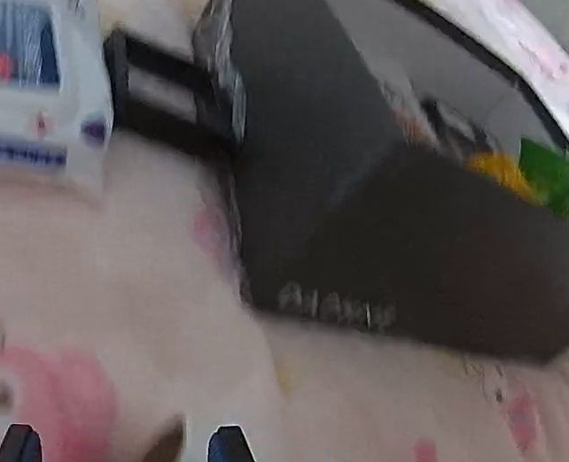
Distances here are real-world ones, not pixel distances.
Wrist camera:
The direct distance between the spot at (401,57) and the spot at (479,127) works out to 4.9in.
Of the pair the spot at (422,59) and the spot at (323,242), the one farther out is the spot at (422,59).
From the viewpoint of this photo, the spot at (198,183) is 10.0in away.
